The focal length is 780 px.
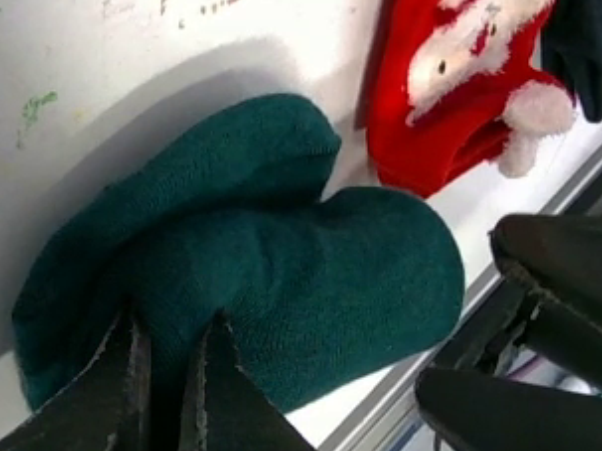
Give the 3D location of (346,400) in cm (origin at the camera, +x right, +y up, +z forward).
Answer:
(1.8, -7.1, 31.9)

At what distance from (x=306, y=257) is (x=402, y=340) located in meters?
0.032

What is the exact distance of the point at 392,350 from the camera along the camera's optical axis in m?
0.172

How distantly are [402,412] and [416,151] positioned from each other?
216mm

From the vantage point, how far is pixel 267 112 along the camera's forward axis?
15.3 centimetres

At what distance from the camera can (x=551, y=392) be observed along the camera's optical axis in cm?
20.0

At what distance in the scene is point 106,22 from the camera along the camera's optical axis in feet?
0.404

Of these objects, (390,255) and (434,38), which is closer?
(390,255)

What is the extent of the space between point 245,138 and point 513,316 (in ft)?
1.051

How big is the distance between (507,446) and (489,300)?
23.5 centimetres

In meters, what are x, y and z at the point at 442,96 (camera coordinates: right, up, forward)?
(0.039, 0.036, 0.224)

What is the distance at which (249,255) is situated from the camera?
14.5 centimetres

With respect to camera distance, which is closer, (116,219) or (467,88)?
(116,219)

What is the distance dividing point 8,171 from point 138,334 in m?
0.034

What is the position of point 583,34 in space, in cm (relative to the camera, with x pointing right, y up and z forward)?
(9.5, 6.5, 27.7)

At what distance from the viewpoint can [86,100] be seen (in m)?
0.127

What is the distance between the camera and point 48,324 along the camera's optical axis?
137 millimetres

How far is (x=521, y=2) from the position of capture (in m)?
0.233

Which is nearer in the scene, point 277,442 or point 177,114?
point 277,442

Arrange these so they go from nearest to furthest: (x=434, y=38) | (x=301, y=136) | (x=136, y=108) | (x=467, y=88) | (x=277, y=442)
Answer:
(x=277, y=442) < (x=136, y=108) < (x=301, y=136) < (x=434, y=38) < (x=467, y=88)

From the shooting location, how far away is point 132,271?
13.5cm

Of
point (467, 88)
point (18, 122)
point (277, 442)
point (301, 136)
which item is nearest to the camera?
point (277, 442)
